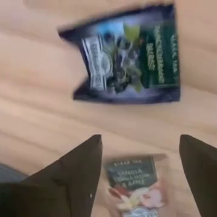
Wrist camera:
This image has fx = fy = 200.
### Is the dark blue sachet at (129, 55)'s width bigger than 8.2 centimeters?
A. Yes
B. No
B.

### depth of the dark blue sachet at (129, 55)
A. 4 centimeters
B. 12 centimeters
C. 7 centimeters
B.

